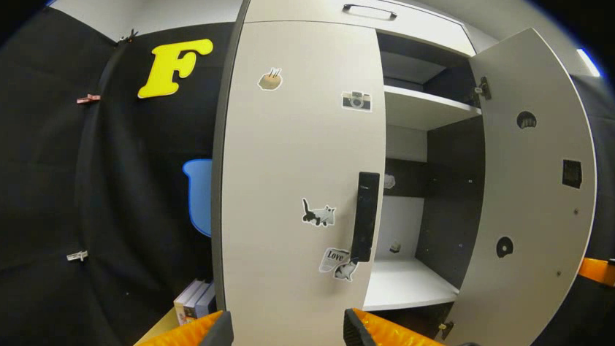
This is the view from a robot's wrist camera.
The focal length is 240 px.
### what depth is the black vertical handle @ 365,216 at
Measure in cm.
Roughly 32.3 centimeters.

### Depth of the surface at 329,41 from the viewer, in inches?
Roughly 14.7 inches.

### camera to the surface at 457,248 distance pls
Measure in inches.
Roughly 17.9 inches.

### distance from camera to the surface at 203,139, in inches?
Roughly 29.7 inches.

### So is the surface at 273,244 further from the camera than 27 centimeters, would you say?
Yes.

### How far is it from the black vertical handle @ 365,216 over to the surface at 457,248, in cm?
Roughly 33.9 centimeters.

